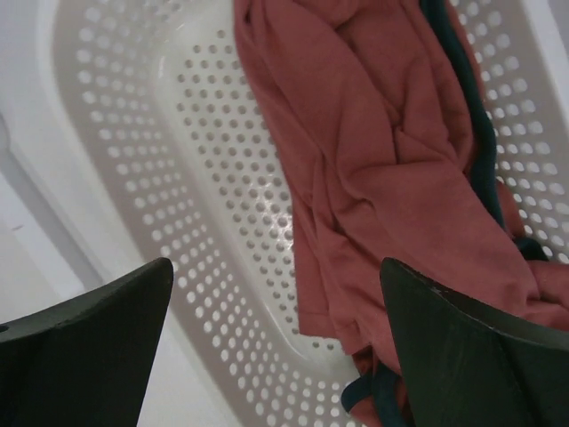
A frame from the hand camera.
**Where along the depth axis is the spot at [274, 13], counting from the camera?**
19.2 centimeters from the camera.

**Tell me the distance from the viewpoint to the spot at [56, 52].**
Roughly 19.4 centimeters from the viewpoint.

**Find the distance between the spot at [56, 253] and the spot at [439, 252].**
Just about 30.2 centimeters.

**For the log: distance between the spot at [56, 52] and the spot at [555, 258]?**
31.6 centimeters or so.

**Give the 3D distance separating the spot at [274, 13] and the spot at [146, 347].**
The distance is about 17.9 centimeters.

